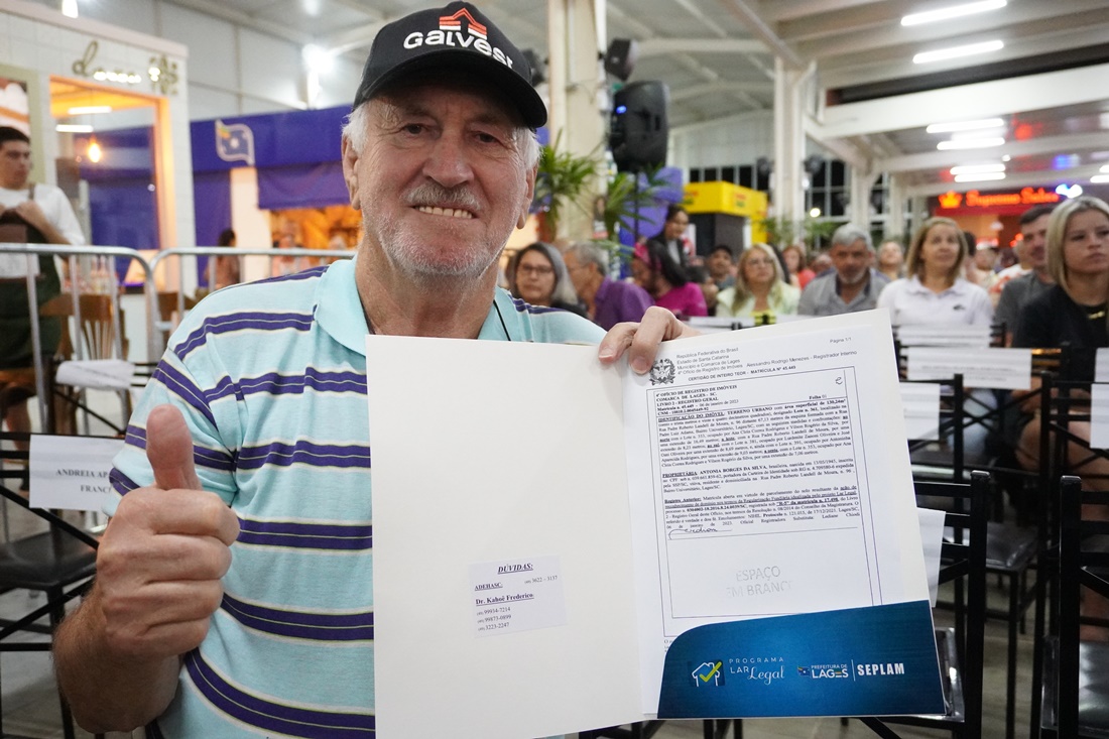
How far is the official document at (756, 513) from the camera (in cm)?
74.4
